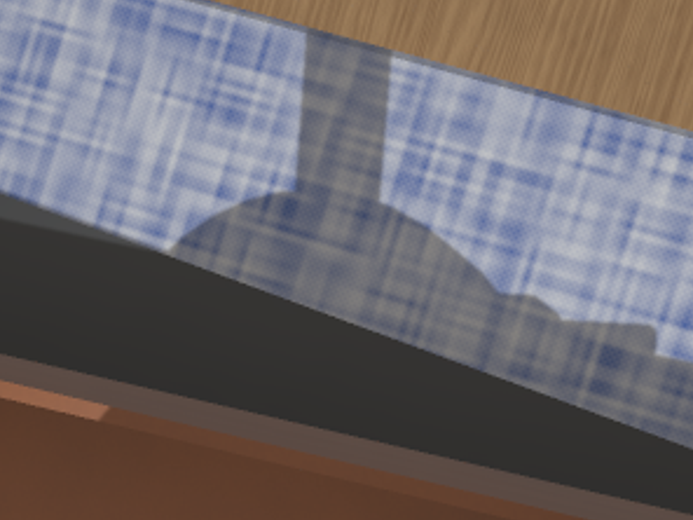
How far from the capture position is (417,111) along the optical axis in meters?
0.218

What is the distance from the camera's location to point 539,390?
0.212 m

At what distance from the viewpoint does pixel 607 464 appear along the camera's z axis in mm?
208

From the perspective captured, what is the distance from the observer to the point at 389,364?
0.692 ft

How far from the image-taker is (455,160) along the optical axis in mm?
217

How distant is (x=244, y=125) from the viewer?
21.9 centimetres

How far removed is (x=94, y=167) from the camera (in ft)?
0.716

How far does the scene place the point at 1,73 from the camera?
0.221 m
